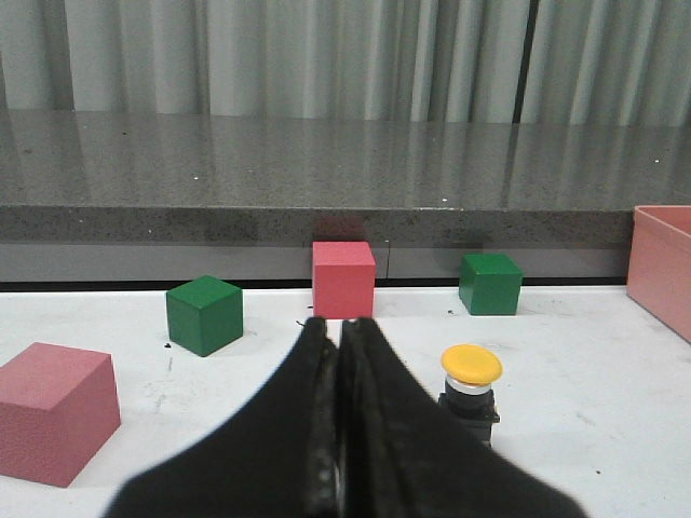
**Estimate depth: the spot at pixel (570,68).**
Somewhere near 46.4 in.

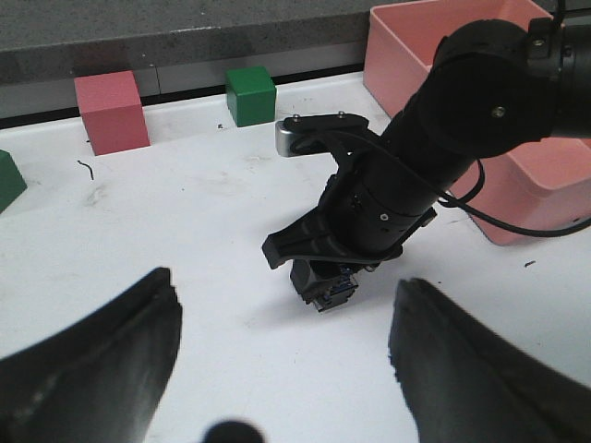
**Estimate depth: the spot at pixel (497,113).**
Somewhere near 8.8 in.

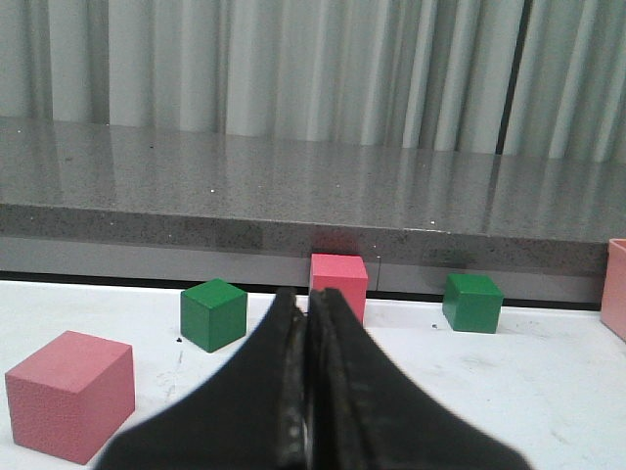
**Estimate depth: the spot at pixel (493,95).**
Somewhere near 45.4 in.

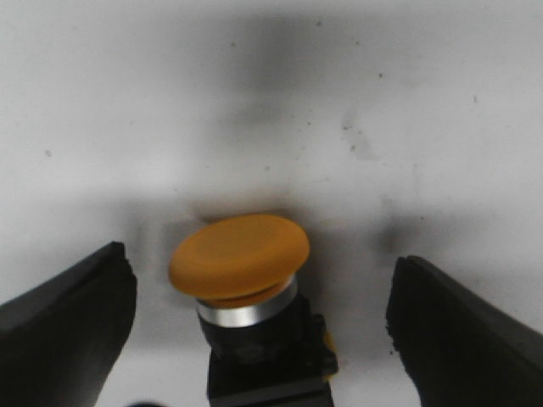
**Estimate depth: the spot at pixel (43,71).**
Somewhere near 4.7 in.

